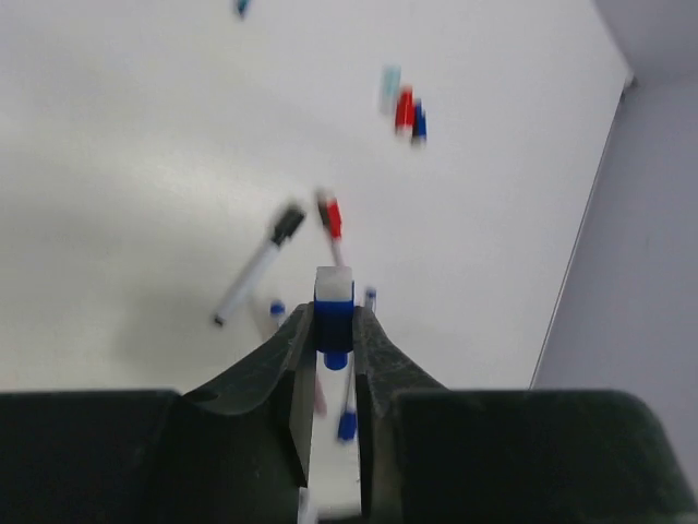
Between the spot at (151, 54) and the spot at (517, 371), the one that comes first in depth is the spot at (151, 54).
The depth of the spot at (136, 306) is 27.1cm.
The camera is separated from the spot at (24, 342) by 23.7cm.
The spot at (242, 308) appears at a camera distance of 32.0cm.
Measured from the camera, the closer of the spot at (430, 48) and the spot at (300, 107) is the spot at (300, 107).
